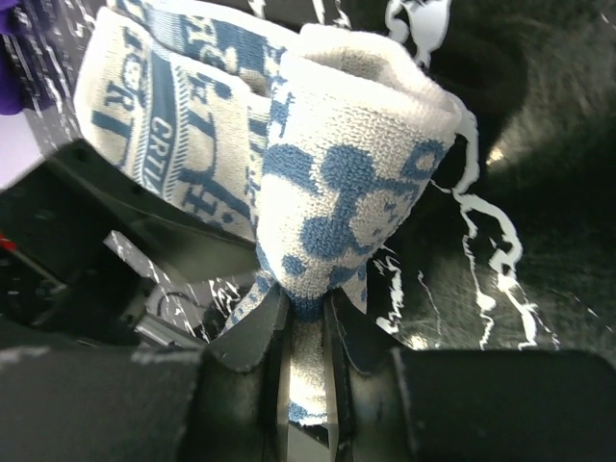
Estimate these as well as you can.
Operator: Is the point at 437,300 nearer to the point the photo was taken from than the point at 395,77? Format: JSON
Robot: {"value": false}
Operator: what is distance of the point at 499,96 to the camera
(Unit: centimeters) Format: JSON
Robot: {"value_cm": 11.1}
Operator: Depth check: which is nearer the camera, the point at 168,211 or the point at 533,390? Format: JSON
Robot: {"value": "point at 533,390"}
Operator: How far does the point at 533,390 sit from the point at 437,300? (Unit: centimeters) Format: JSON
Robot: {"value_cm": 12.9}
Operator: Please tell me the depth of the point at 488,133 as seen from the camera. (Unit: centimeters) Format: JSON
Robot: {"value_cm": 11.7}
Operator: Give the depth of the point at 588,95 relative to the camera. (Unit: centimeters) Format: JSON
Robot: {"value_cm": 9.6}
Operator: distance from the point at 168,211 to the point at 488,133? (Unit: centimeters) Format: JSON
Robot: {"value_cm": 15.6}
